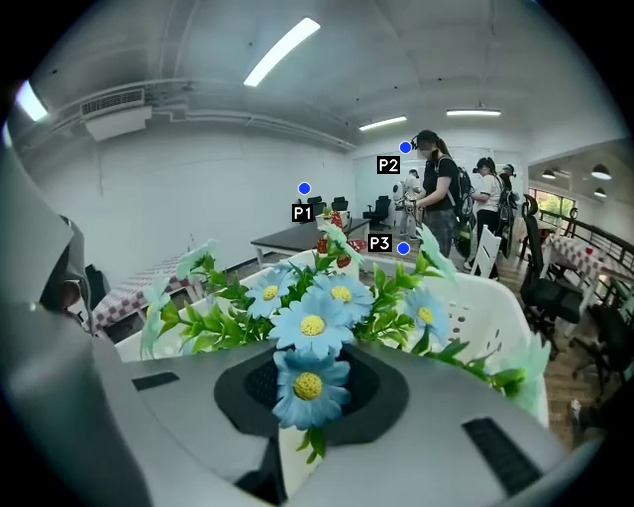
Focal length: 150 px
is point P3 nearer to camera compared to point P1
Yes
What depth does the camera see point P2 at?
3.47 metres
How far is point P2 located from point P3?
3.28 metres
